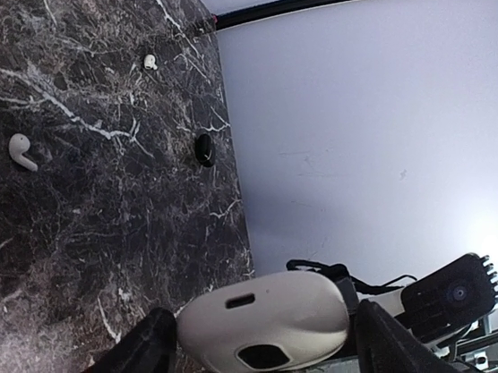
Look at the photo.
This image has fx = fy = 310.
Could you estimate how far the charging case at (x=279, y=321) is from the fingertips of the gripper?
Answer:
0.9 cm
